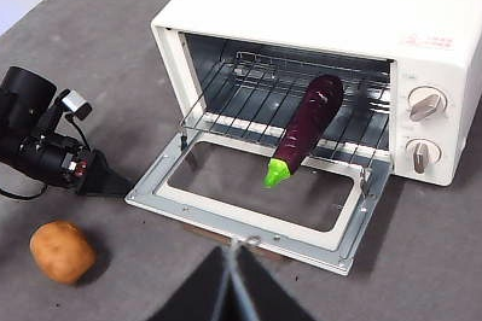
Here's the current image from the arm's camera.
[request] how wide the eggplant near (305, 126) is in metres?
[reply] 0.040 meters
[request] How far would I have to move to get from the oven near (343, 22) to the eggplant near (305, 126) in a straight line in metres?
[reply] That's roughly 0.120 meters.
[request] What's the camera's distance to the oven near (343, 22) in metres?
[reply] Depth: 0.577 meters.
